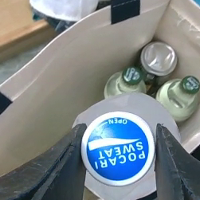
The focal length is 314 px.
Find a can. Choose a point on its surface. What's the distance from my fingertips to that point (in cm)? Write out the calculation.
Where the fingertips would meet: pixel (120, 132), depth ≈ 14.9 cm
Can: pixel (158, 55), depth ≈ 46.5 cm
Ahead = object depth - fingertip depth = 46.5 - 14.9 = 31.6 cm
Right of the fingertips ≈ 4.4 cm
Down from the fingertips ≈ -7.5 cm
Total distance = √(ahead² + right² + down²) = √(31.6² + 4.4² + (-7.5)²) = 32.8 cm
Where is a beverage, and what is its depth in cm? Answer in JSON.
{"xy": [117, 149], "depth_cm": 12.0}
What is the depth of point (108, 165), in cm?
12.0
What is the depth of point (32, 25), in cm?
55.5
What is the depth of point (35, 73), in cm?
33.5
